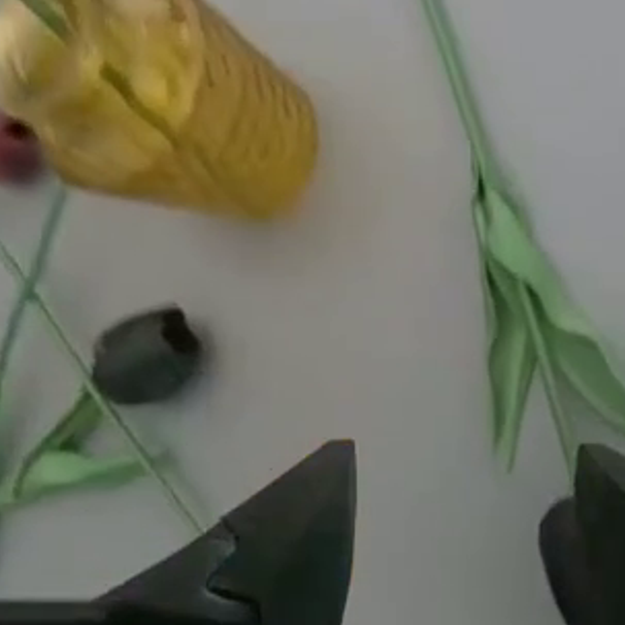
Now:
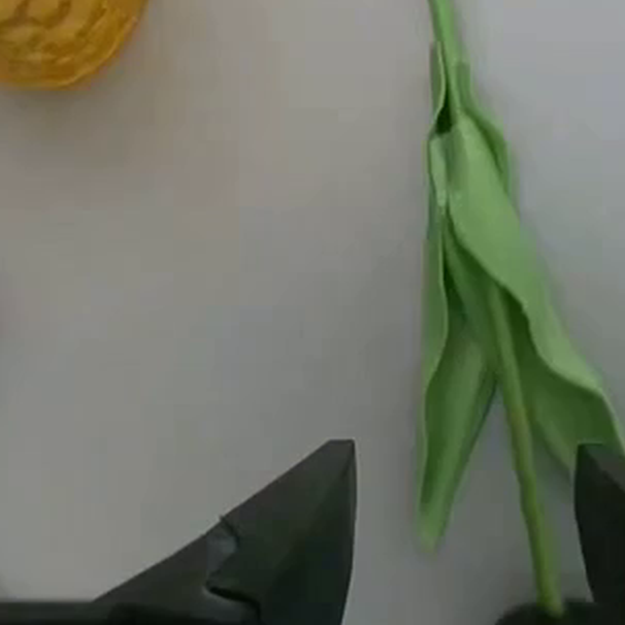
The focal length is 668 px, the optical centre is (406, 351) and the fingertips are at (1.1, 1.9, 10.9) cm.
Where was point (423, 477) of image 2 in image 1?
[494, 419]
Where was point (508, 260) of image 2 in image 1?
[527, 267]
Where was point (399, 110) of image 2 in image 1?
[458, 204]
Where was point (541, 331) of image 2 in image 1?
[551, 305]
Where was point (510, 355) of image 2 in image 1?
[536, 329]
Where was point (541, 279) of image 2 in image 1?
[553, 279]
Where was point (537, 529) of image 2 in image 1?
[570, 458]
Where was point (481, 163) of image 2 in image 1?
[504, 214]
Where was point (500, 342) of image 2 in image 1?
[530, 321]
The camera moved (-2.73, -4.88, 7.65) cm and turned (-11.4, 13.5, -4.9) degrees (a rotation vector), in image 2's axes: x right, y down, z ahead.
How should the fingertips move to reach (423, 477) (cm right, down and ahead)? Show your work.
In image 1: (494, 419)
Lens distortion: small
Corrected for the turn = (494, 419) rotated by (11.4, -13.5, 4.9) degrees = (335, 286)
Parallax in y = 286 − 477 = -191 px
Pixels from centre = 286 − 351 = -65 px
Depth = (focal length × move down − pixels from centre × move ahead) ÷ parallax = (668 × (-4.88) − (-65) × 7.65) ÷ (-191) = (-3259.84 − (-497.25)) ÷ (-191) = -2762.59 ÷ (-191) = 14.5 cm
Right of the camera = (x − centre x) × depth ÷ focal length = (423 − 406) × 14.5 ÷ 668 = 0.4 cm
Down from the camera = (y − centre y) × depth ÷ focal length = (477 − 351) × 14.5 ÷ 668 = 2.7 cm
Offset = (right, down, depth) − fingertips = (0.4, 2.7, 14.5) − (1.1, 1.9, 10.9) = (-0.7, 0.8, 3.6) cm
If I closed now, would that point be between the fingertips? no
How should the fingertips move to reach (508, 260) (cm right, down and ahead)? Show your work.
In image 1: (527, 267)
Lens distortion: small
Corrected for the turn = (527, 267) rotated by (11.4, -13.5, 4.9) degrees = (383, 133)
Parallax in y = 133 − 260 = -127 px
Pixels from centre = 133 − 351 = -218 px
Depth = (focal length × move down − pixels from centre × move ahead) ÷ parallax = (668 × (-4.88) − (-218) × 7.65) ÷ (-127) = (-3259.84 − (-1667.7)) ÷ (-127) = -1592.14 ÷ (-127) = 12.5 cm
Right of the camera = (x − centre x) × depth ÷ focal length = (508 − 406) × 12.5 ÷ 668 = 1.9 cm
Down from the camera = (y − centre y) × depth ÷ focal length = (260 − 351) × 12.5 ÷ 668 = -1.7 cm
Offset = (right, down, depth) − fingertips = (1.9, -1.7, 12.5) − (1.1, 1.9, 10.9) = (0.8, -3.6, 1.6) cm
If I closed now, would that point be between the fingertips? no
